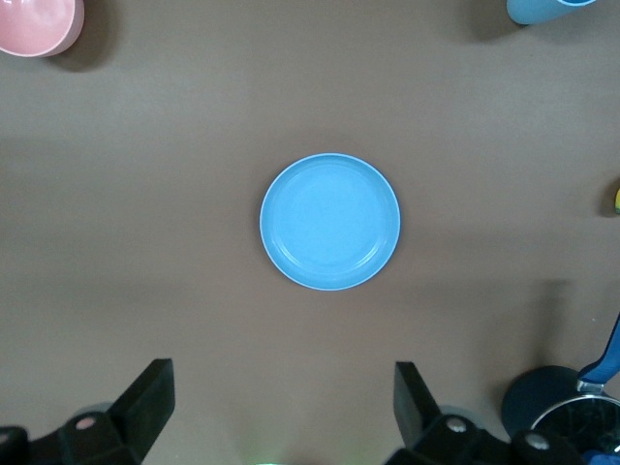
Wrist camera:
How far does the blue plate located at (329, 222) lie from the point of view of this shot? 0.547 meters
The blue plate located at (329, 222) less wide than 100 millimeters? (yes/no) no
